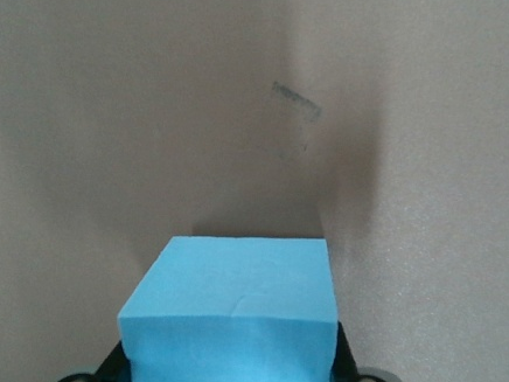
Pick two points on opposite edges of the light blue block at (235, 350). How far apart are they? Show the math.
True size ≈ 5.6 cm
Edges: (125, 350), (334, 350)
Apparent size = 334 − 125 = 209 px
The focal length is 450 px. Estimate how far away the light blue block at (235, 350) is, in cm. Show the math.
Depth = focal length × true size ÷ apparent size = 450 × 5.6 ÷ 209 = 12.1 cm
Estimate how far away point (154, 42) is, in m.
0.16
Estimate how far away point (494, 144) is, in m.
0.16
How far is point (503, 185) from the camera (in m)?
0.16
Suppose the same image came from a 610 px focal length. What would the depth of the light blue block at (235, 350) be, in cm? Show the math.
Depth = focal length × true size ÷ apparent size = 610 × 5.6 ÷ 209 = 16.3 cm
